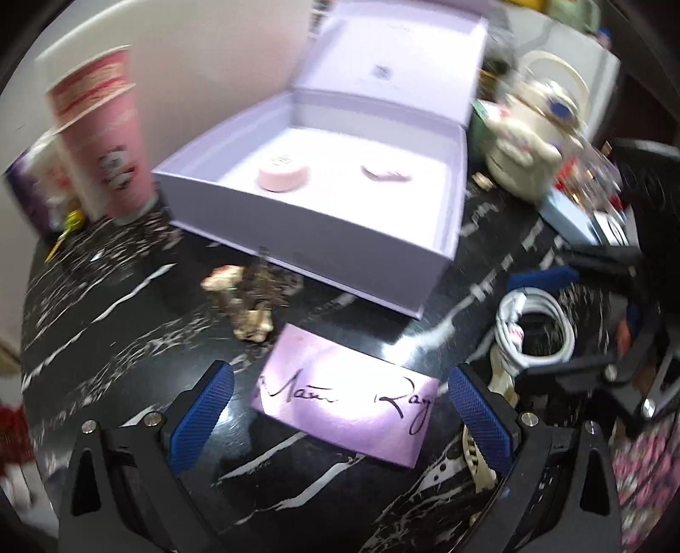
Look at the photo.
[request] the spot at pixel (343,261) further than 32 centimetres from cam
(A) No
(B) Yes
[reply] A
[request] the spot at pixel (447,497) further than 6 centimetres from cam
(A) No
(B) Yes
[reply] B
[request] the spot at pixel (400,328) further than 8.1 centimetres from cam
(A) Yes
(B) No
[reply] A
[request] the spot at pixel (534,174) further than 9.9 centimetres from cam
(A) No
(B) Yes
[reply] B
